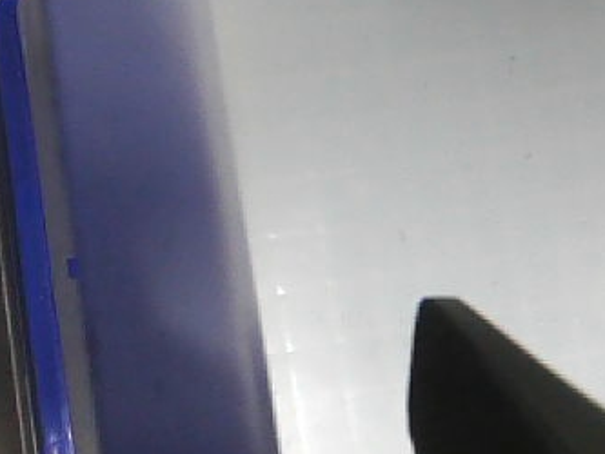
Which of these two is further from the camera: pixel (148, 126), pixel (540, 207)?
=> Pixel (540, 207) is further.
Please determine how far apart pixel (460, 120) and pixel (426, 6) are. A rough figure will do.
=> Roughly 0.04 meters.
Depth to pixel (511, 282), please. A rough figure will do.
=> I'd say 0.32 meters.
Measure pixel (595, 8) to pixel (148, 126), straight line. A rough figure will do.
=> 0.28 meters or so.
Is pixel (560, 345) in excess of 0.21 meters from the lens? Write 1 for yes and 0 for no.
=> 1
